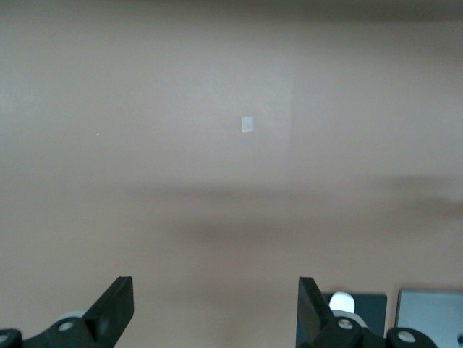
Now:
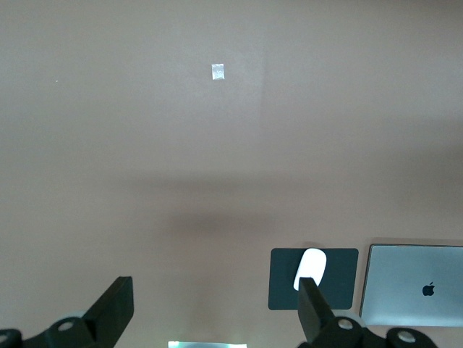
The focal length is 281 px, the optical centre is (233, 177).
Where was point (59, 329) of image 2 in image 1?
on the gripper
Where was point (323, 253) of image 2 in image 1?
[351, 297]
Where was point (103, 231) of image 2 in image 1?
[134, 274]
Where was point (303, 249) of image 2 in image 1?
[331, 293]
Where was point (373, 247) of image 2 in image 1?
[402, 293]
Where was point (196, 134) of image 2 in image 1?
[226, 182]
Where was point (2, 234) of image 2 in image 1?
[40, 275]
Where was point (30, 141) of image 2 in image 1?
[71, 188]
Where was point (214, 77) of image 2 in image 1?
[244, 130]
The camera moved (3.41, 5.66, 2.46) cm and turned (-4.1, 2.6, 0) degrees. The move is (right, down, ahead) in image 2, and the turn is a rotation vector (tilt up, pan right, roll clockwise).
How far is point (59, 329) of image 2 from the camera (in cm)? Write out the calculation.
Same point in image 1: it moves with the camera, so can't triangulate
Estimated depth ≈ 10.1 cm
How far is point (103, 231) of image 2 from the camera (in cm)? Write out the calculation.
Same point in image 1: (134, 274)
Lens distortion: small
Corrected for the turn = (134, 274) rotated by (4.1, -2.6, 0) degrees = (122, 253)
Disparity in y = 253 - 231 = 22 px
Pixels from centre = 253 - 177 = 76 px
Depth = (focal length * move down - pixels from centre * move ahead) / disparity = (281 * 5.66 - 76 * 2.46) / 22 = (1590.46 - 186.96) / 22 = 1403.5 / 22 = 63.8 cm
